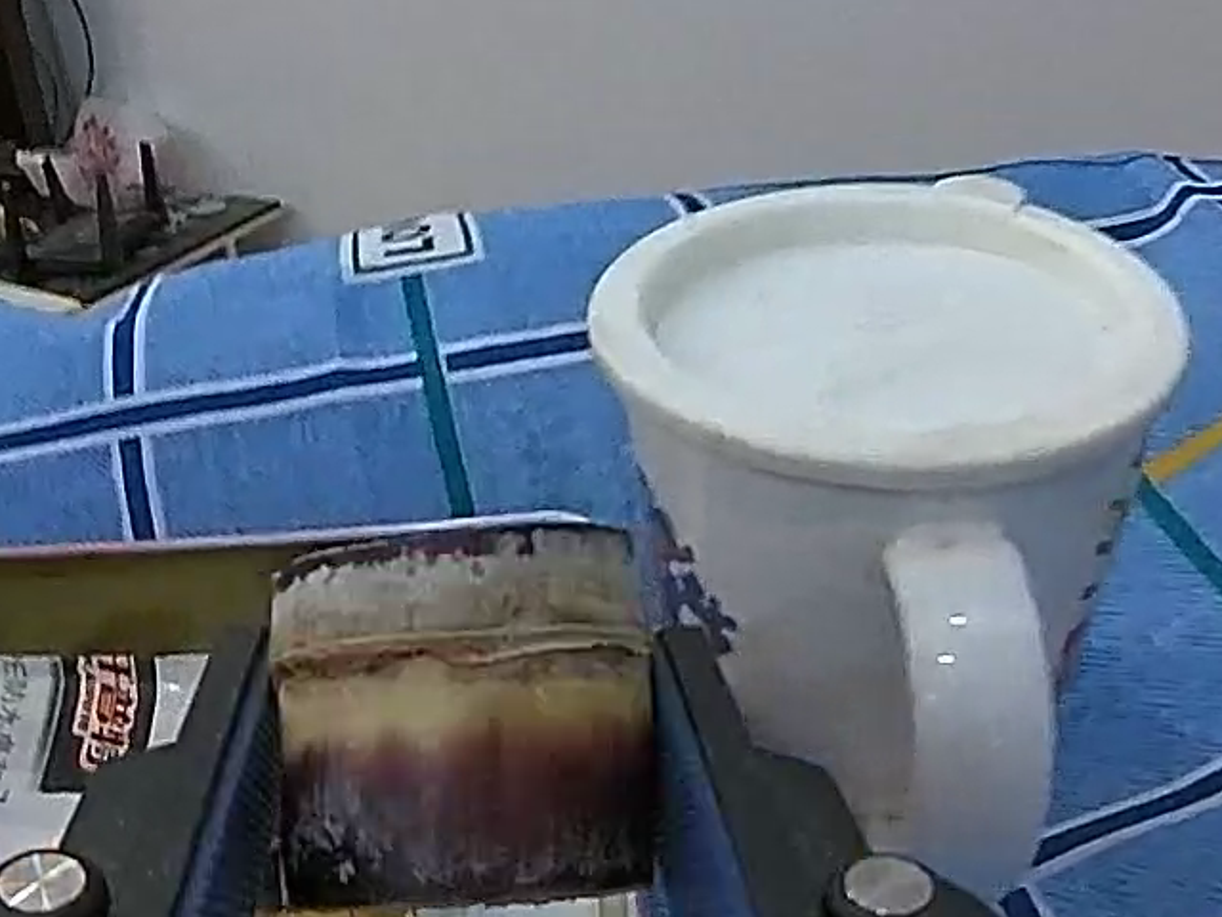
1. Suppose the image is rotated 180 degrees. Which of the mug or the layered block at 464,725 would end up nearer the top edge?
The layered block
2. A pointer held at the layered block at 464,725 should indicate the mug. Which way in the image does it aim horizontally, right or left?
Right
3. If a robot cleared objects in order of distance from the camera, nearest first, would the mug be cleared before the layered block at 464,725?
No
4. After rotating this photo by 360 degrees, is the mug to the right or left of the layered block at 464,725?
Right
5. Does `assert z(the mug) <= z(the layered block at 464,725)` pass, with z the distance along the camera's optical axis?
No
